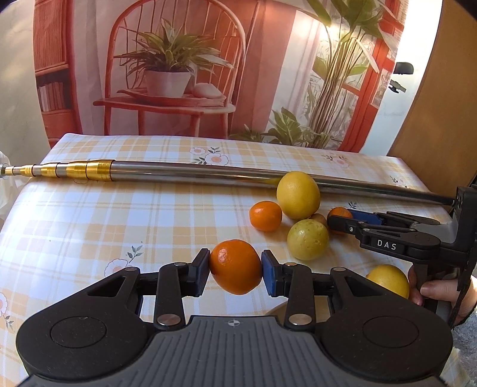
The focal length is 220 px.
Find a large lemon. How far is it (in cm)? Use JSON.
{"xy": [297, 191], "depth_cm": 26.1}
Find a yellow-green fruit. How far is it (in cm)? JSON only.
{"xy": [307, 239], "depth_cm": 22.4}
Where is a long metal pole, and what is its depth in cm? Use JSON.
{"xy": [95, 170], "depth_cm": 26.4}
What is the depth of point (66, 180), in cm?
26.6
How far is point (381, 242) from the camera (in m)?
0.180
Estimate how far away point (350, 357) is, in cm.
4.1
